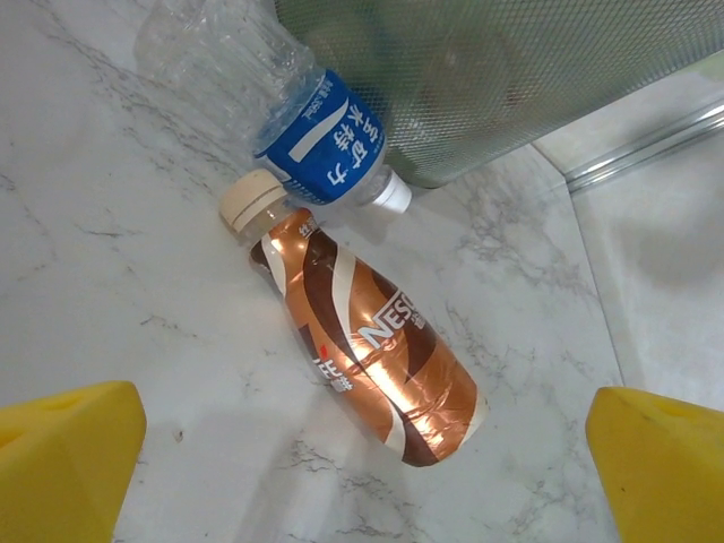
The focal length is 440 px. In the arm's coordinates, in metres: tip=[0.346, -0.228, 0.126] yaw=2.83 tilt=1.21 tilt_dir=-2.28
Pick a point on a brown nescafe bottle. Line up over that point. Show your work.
Brown nescafe bottle: at (380, 355)
Where the gripper would land: (148, 453)
Gap right in the image ≈ 0.074 m
Gap up in the image ≈ 0.046 m
Image right, in the arm's axes = (cos(yaw), sin(yaw)) = (cos(2.83), sin(2.83)) = (-0.952, 0.307)
Image up, in the arm's axes = (-sin(yaw), cos(yaw)) = (-0.307, -0.952)
Move = gap right · image right + gap up · image up = 0.074 · (-0.952, 0.307) + 0.046 · (-0.307, -0.952) = (-0.085, -0.021) m
Target = tip + move = (0.346, -0.228) + (-0.085, -0.021) = (0.261, -0.249) m
Length of the move = √((-0.085)² + (-0.021)²) = 0.088 m
Already lined up (within 0.02 m)? 0.088 ≥ 0.02, so no
